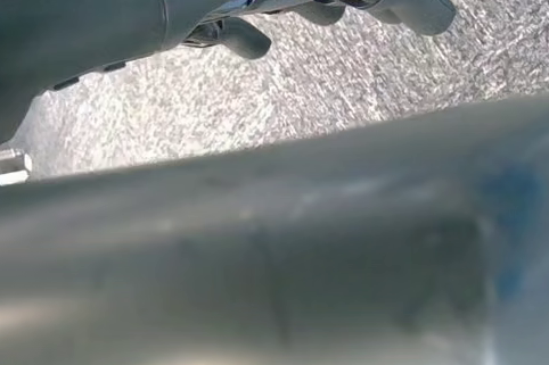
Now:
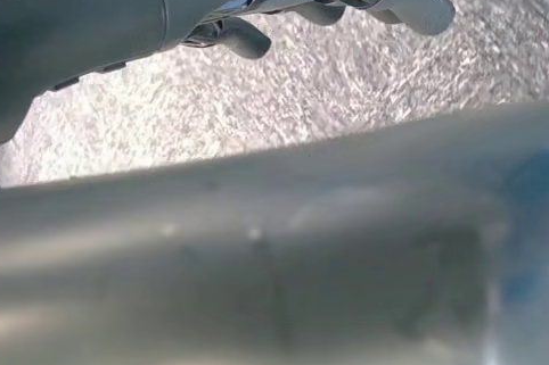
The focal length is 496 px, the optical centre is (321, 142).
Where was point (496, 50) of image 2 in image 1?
out of view
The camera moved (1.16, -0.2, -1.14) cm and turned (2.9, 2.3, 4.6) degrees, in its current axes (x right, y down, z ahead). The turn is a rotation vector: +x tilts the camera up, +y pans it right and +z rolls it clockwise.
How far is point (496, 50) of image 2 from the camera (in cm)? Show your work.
Same point in image 1: out of view, so can't triangulate
Depth ≈ 9.8 cm
